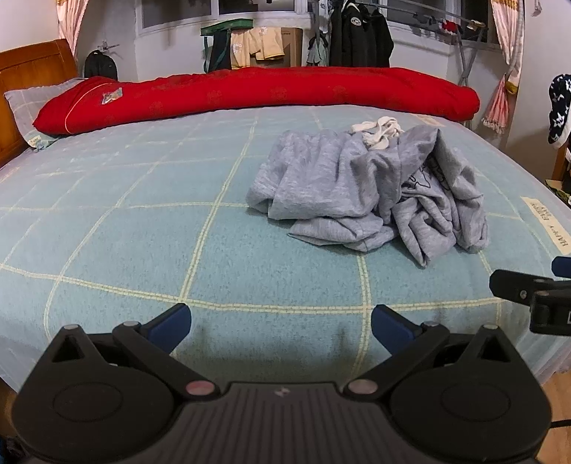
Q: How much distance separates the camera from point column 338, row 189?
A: 22.8 centimetres
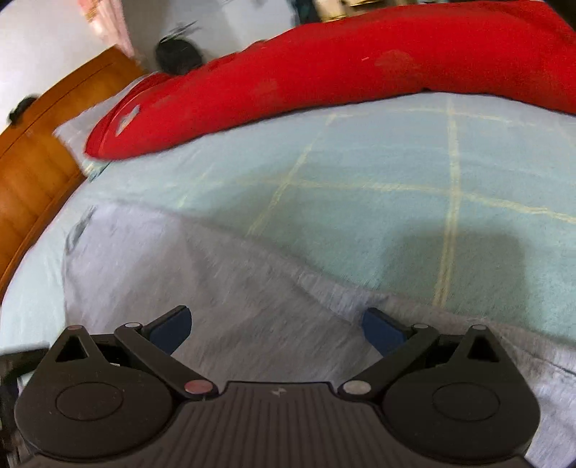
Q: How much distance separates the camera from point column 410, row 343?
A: 7.8 centimetres
